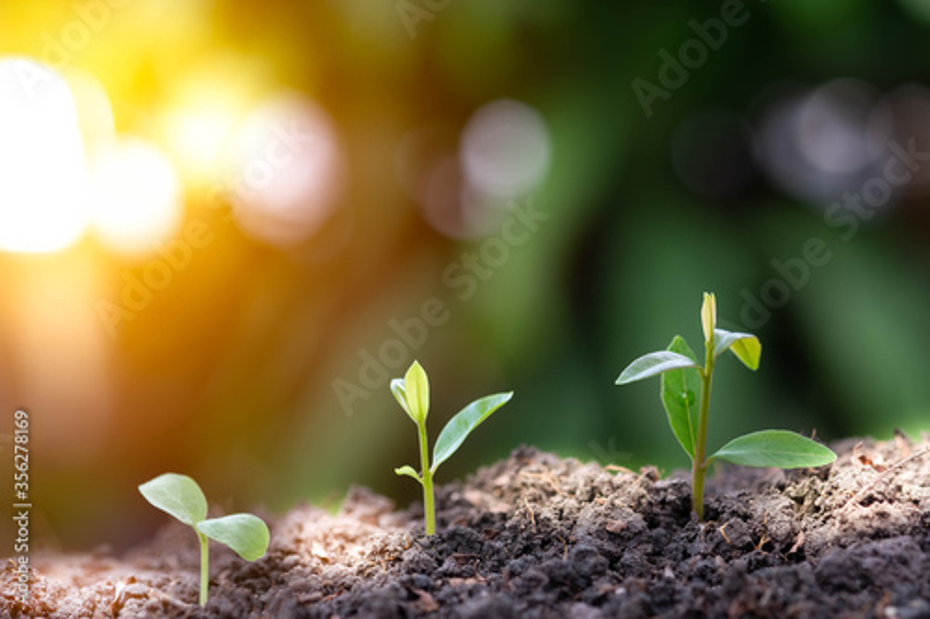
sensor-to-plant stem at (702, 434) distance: 37.4cm.
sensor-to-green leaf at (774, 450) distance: 36.7cm.
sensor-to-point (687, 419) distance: 39.4cm.
